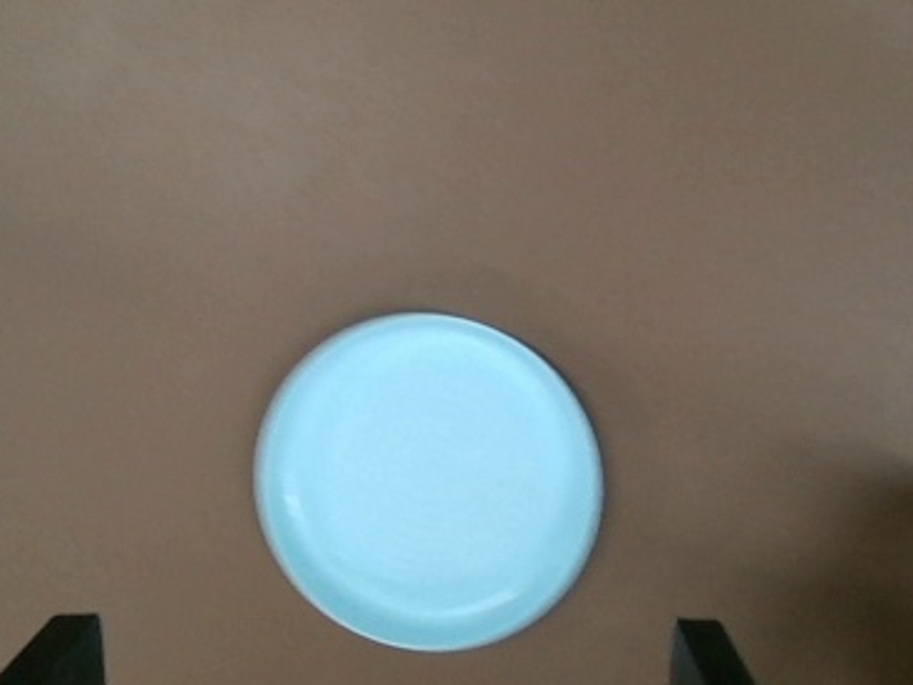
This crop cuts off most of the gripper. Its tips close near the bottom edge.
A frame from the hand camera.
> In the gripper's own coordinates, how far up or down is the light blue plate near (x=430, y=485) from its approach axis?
The gripper should go 2.7 in down.
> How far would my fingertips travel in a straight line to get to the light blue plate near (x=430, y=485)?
Around 14.7 in, I'd say.
